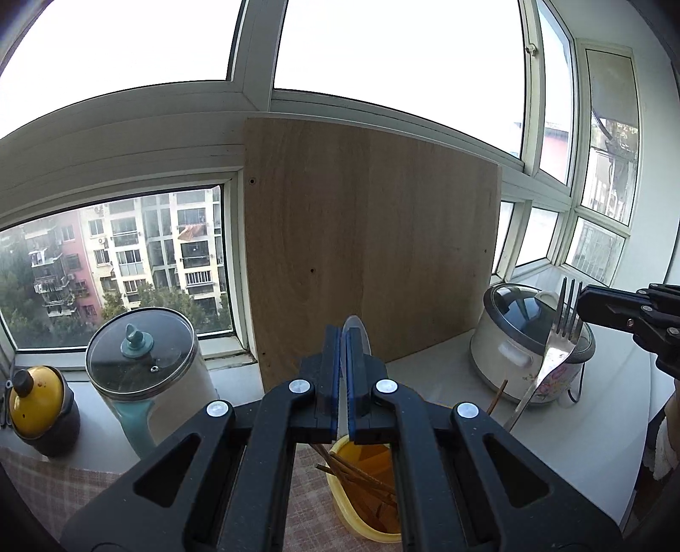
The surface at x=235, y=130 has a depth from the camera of 28 centimetres.
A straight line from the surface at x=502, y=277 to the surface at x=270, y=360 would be 88 centimetres long.
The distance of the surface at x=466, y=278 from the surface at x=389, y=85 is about 43 centimetres.
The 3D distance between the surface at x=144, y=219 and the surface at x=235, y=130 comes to 21 centimetres.
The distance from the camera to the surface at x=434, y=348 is 53 centimetres.
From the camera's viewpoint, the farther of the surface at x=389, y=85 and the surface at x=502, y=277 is the surface at x=502, y=277.
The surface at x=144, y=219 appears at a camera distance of 32 centimetres.
